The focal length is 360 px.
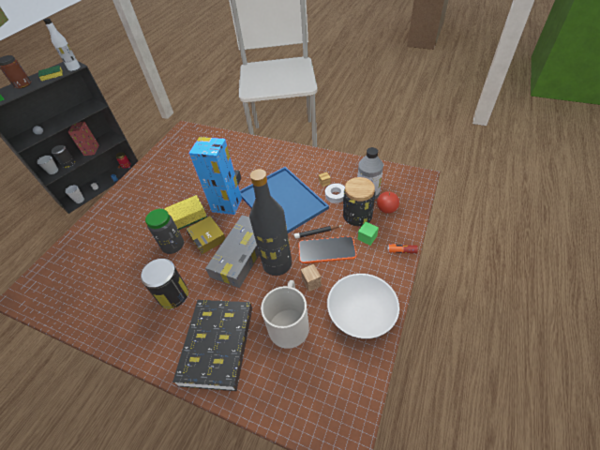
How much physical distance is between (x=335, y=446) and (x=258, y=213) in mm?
457

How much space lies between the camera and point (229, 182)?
95.9cm

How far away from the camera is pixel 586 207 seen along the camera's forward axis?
6.190 ft

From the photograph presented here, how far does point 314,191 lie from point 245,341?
0.485 metres

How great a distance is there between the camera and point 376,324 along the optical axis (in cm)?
77.9

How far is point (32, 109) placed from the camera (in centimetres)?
189.2

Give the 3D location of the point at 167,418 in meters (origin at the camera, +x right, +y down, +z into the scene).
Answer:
(-0.511, 0.745, 1.375)

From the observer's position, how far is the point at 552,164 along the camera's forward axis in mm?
2112

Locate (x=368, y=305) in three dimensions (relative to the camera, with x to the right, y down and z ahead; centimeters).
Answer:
(15.7, 18.2, 81.2)

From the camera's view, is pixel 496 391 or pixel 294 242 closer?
pixel 294 242

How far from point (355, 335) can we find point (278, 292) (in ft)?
0.604

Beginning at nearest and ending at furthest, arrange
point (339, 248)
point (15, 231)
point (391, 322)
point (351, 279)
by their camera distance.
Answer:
point (391, 322)
point (351, 279)
point (339, 248)
point (15, 231)

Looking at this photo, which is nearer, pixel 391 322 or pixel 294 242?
pixel 391 322

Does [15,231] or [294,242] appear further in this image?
[15,231]

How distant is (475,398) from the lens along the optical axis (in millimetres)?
1342

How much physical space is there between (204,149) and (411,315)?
116.0 cm

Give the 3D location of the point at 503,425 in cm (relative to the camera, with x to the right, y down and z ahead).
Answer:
(73.1, 71.8, 128.1)

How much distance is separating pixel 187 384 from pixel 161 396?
862mm

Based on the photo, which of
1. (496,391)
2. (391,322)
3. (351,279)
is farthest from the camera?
(496,391)

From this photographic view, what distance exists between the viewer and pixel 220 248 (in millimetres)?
896

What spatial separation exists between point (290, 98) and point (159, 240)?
2162 mm

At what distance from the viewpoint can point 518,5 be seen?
6.083 feet

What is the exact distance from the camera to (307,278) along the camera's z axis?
82.1 centimetres
